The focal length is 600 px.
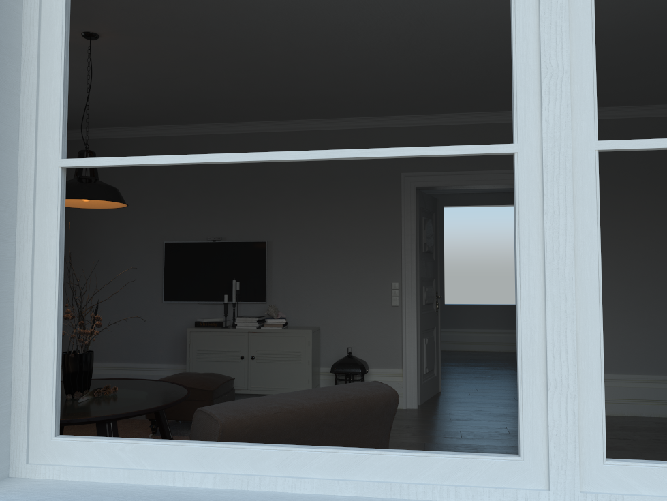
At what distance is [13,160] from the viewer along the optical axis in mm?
1322

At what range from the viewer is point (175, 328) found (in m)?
6.02

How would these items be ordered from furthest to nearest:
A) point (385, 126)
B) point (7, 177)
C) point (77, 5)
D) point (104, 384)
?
point (385, 126) → point (104, 384) → point (77, 5) → point (7, 177)

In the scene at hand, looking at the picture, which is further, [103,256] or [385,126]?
[103,256]

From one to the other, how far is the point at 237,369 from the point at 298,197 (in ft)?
5.69

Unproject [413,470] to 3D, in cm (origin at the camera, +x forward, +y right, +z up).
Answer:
(118, 16, -43)

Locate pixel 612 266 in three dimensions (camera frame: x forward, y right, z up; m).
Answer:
(5.42, 2.50, -0.15)

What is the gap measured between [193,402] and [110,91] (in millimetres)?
2601

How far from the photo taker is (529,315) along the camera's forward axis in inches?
45.8

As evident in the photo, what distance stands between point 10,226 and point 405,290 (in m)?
4.58

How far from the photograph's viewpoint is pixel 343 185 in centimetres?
583

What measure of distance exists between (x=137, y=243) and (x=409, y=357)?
2.95m

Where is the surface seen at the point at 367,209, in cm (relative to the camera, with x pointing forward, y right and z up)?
(578, 33, 39)

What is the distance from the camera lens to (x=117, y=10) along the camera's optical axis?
3450mm

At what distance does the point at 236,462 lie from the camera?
4.07ft

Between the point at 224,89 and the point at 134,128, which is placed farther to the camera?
the point at 134,128

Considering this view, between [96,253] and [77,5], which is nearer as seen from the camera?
[77,5]

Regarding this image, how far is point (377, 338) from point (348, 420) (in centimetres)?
356

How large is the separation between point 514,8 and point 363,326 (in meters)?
4.70

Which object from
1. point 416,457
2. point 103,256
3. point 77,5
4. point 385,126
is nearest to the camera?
point 416,457

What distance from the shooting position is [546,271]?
1157 mm

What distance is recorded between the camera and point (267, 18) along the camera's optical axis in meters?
3.55

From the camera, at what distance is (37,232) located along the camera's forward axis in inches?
52.4
